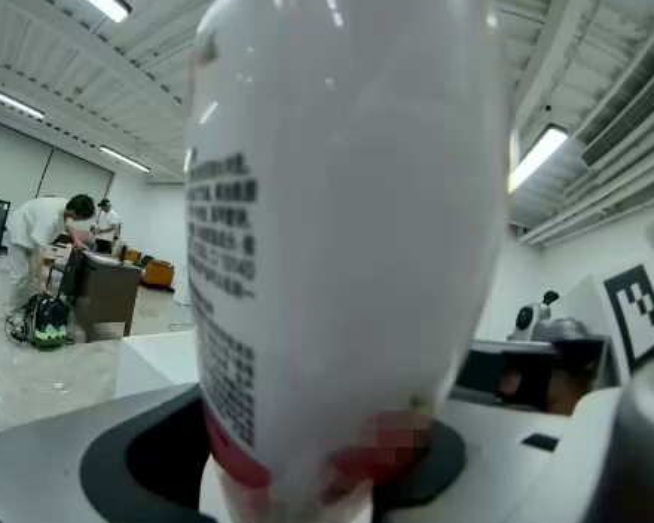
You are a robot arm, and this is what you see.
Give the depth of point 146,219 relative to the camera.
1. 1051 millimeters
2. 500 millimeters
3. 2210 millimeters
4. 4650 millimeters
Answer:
4.
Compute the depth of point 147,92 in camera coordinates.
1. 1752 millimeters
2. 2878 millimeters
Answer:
1.
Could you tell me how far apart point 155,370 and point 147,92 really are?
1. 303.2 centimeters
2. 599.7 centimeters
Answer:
1.
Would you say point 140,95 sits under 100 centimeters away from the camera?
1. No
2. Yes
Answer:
1.
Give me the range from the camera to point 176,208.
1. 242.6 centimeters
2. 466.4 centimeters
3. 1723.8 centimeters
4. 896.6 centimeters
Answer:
2.
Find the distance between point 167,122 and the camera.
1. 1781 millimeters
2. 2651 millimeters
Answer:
2.
